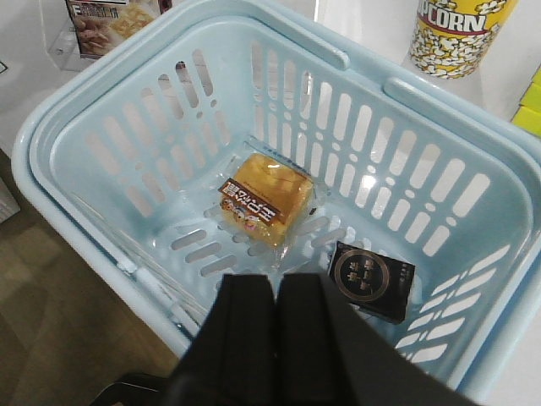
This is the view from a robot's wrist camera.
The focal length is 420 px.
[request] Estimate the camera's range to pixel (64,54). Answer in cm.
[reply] Pixel (64,54) sits about 57.7 centimetres away.
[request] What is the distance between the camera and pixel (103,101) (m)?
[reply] Estimated at 0.312 metres.
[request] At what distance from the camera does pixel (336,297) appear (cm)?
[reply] 9.5 centimetres.
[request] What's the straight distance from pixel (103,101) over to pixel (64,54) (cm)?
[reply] Best guess: 33.1 centimetres.
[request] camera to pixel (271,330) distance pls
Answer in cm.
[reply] The camera is 8.7 centimetres from pixel (271,330).
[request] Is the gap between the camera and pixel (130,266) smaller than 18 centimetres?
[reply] No
